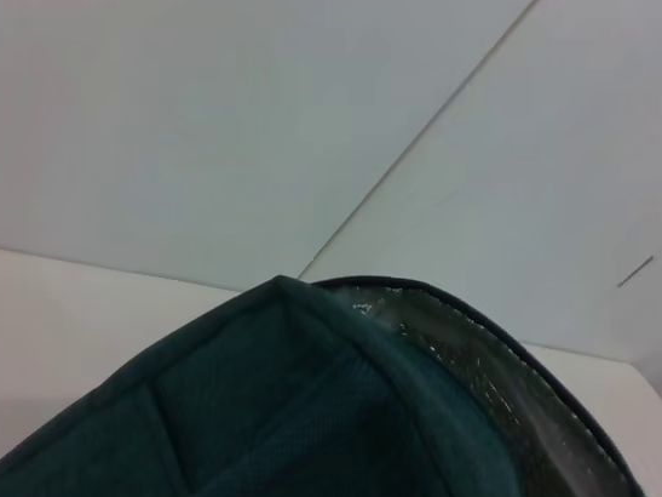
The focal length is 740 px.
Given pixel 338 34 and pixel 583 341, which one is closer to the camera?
pixel 338 34

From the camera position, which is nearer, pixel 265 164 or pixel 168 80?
pixel 168 80

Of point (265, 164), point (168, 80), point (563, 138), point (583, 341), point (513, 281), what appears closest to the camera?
point (168, 80)

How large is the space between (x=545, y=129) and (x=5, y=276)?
0.37 m

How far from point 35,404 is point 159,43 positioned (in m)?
0.19

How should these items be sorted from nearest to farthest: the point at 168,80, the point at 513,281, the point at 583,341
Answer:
the point at 168,80, the point at 513,281, the point at 583,341

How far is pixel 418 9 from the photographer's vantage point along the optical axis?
0.41 metres

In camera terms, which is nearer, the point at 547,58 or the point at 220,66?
the point at 220,66

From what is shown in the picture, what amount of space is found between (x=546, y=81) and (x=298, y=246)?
7.85 inches

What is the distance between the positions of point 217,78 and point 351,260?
0.692ft

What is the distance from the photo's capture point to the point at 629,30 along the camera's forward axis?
486mm

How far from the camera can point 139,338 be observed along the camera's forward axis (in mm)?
446

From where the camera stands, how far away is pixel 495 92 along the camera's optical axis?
481 mm

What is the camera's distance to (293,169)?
464 millimetres

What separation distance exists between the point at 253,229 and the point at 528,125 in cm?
20.3

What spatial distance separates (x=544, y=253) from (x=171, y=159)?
0.37 meters

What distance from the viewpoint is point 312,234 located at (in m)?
0.52

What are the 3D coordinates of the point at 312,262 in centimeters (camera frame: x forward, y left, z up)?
(54.6, 1.3, -1.0)

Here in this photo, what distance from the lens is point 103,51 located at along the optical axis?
14.04 inches

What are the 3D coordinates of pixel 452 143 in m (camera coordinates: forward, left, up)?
(0.502, -0.082, 0.071)

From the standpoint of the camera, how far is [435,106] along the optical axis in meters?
0.47

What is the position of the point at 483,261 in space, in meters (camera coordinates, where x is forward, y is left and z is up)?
(0.633, -0.129, -0.011)

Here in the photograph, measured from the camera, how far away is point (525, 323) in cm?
75.5
